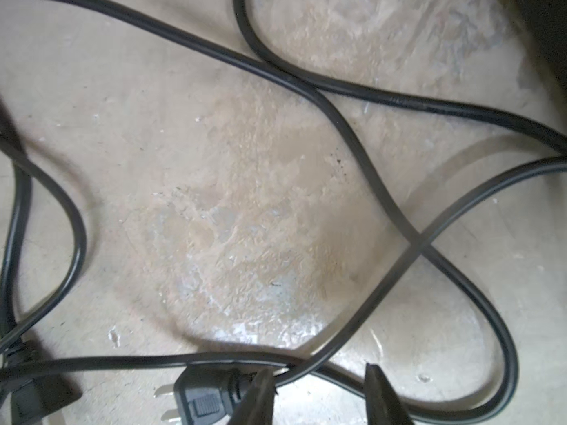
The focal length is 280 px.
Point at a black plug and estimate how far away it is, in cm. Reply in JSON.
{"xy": [209, 389], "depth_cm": 12.5}
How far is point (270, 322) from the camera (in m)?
0.131
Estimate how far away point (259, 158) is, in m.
0.124
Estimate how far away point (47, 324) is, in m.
0.148
